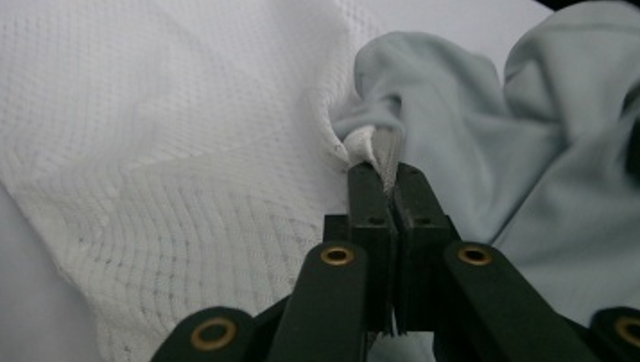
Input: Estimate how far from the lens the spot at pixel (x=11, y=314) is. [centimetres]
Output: 15.8 cm
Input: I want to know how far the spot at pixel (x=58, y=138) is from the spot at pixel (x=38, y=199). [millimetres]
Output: 38 mm
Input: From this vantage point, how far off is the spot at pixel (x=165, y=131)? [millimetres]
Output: 217 mm
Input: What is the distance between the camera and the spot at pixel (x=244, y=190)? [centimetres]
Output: 19.7 cm
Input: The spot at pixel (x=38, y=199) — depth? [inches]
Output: 7.3 in
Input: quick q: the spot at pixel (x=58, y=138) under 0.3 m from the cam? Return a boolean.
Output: true
